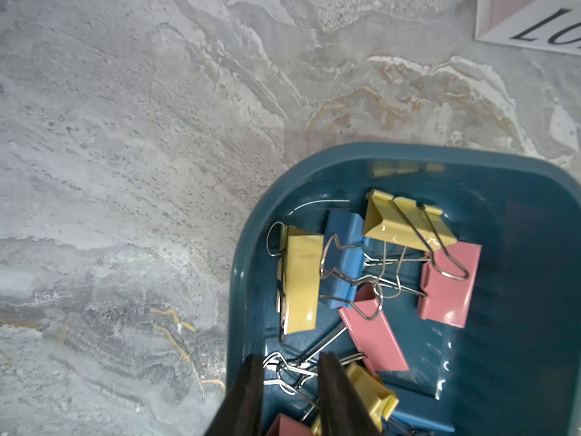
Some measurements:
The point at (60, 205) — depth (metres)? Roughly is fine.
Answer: about 0.13 metres
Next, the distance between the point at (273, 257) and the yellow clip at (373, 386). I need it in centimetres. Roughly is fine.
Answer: about 9 centimetres
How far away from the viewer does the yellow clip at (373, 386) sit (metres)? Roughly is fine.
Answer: about 0.15 metres
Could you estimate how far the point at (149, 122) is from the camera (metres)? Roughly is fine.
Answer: about 0.13 metres
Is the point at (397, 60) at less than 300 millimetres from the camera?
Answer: yes
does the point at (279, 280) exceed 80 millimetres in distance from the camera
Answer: yes
